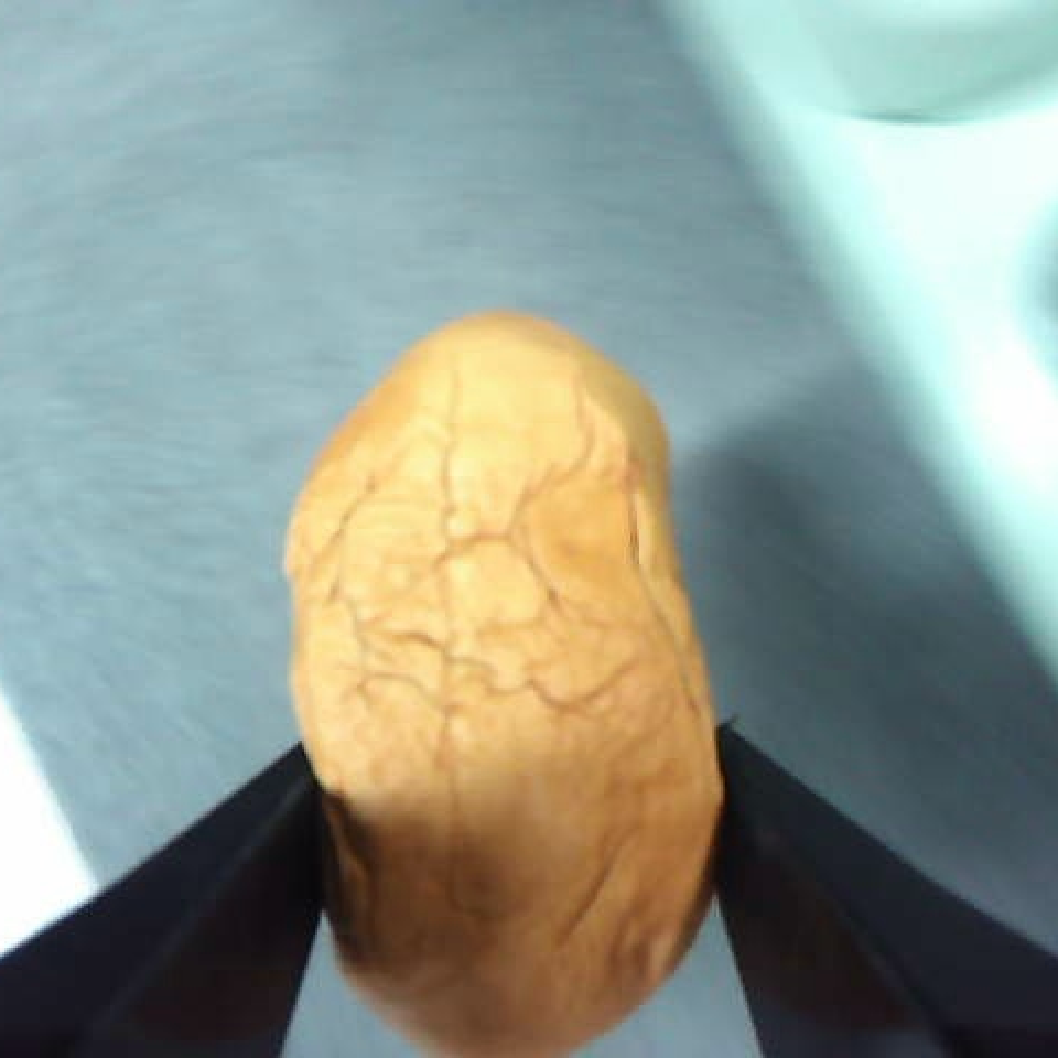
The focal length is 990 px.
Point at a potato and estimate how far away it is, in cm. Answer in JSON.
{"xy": [499, 684], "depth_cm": 9.4}
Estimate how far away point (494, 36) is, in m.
0.237
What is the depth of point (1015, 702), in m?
0.219
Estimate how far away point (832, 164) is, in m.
0.173
